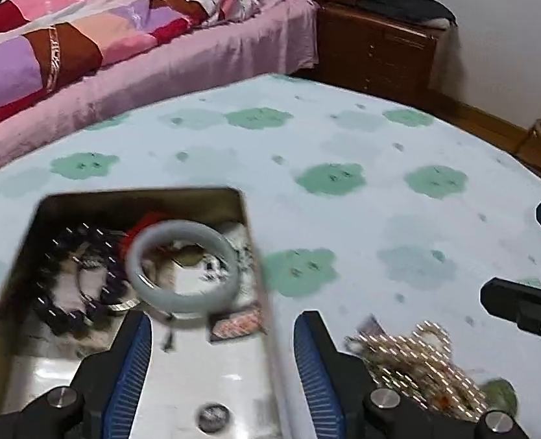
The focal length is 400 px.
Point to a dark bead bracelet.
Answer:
[80, 274]

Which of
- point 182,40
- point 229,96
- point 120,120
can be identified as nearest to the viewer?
point 120,120

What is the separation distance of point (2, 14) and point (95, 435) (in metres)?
1.268

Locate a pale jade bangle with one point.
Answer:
[184, 268]

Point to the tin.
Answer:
(279, 428)

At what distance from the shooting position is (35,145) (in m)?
0.735

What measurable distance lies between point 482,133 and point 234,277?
6.103 ft

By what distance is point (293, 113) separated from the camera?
0.437 meters

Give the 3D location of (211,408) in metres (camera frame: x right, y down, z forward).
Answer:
(-0.030, 0.102, 0.197)

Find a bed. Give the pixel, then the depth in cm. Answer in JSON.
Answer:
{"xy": [152, 76], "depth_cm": 96.6}

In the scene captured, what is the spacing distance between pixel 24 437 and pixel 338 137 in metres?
0.393

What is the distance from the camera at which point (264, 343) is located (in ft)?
0.733

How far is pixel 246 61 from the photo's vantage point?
126.4cm

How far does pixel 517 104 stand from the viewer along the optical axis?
1.608 m

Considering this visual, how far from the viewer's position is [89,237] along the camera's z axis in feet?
0.885

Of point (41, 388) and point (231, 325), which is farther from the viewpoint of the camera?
point (231, 325)

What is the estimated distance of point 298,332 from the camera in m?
0.116

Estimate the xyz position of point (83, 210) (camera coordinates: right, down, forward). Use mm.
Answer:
(-136, -7, 268)

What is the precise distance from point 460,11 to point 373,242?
69.12 inches

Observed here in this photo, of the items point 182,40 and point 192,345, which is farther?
point 182,40

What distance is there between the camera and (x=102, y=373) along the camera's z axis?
8.3cm
